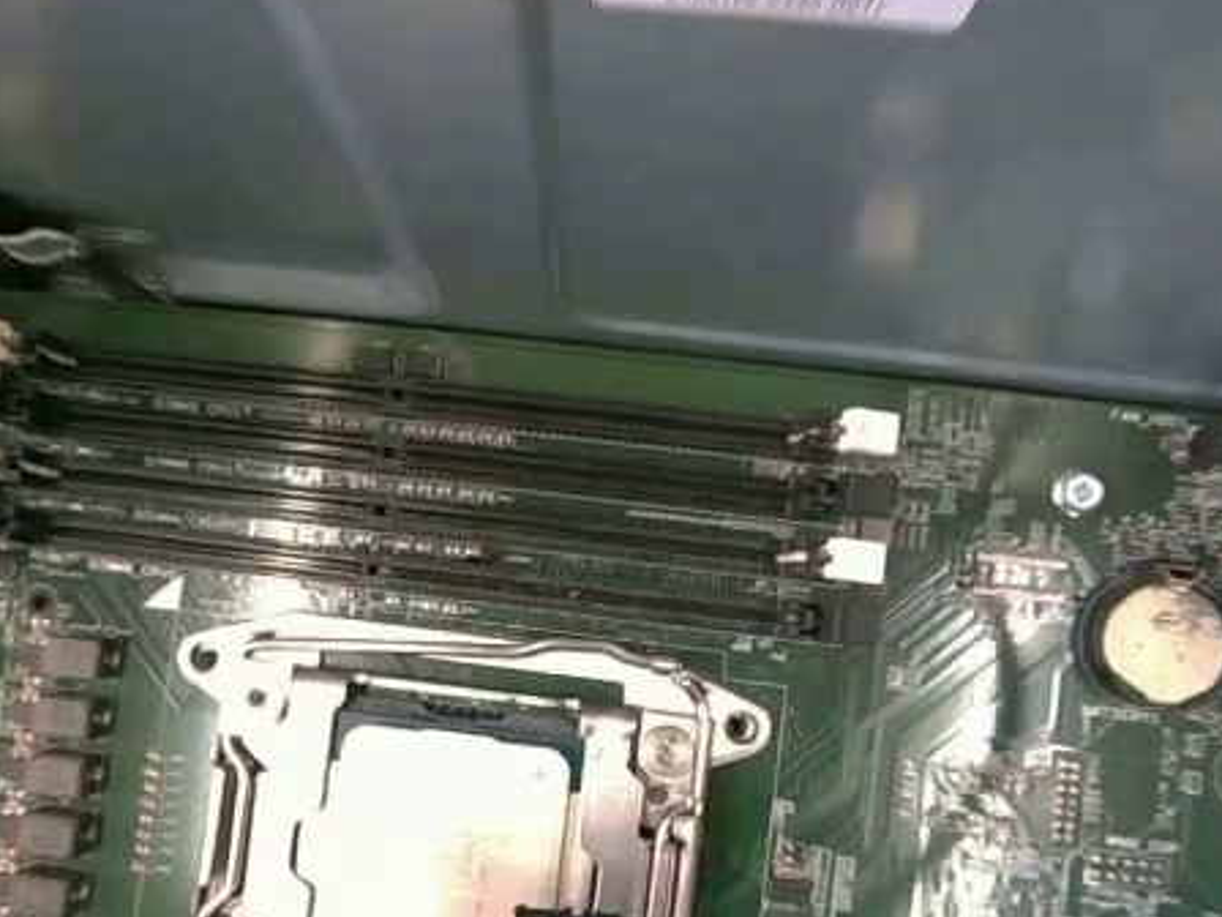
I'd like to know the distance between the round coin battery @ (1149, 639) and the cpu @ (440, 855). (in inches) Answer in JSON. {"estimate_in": 4.8}
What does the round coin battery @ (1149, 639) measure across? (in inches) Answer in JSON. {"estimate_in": 0.9}
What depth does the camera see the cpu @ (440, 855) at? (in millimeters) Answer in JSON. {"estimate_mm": 178}
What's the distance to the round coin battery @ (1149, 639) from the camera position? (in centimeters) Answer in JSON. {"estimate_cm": 17.5}
